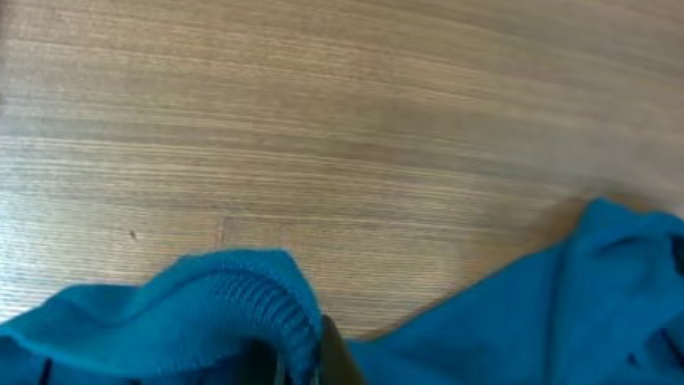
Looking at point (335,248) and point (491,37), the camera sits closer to point (335,248).
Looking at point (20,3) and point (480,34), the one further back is point (480,34).
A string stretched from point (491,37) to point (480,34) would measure 0.010m.
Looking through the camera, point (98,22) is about 0.328m away.
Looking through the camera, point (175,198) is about 0.312m away.
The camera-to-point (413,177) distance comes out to 0.369m.
